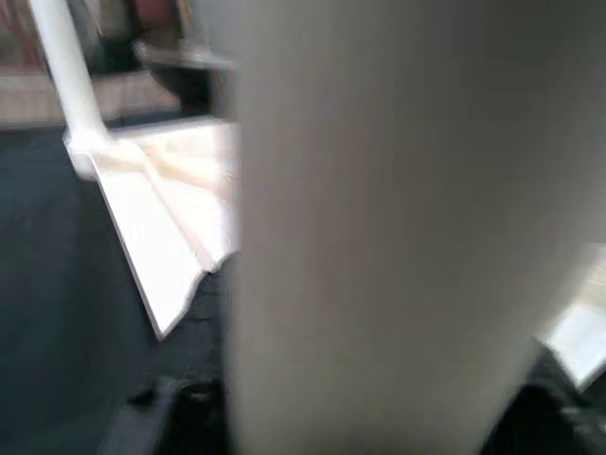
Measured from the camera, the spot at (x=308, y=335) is 2.4 in away.
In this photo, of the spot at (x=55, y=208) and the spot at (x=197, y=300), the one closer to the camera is the spot at (x=197, y=300).
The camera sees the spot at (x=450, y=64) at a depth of 1.7 in.
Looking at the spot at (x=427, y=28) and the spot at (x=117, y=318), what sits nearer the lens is the spot at (x=427, y=28).
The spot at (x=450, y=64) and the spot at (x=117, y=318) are 11.7 in apart.
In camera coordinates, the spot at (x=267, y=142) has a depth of 2.0 in.
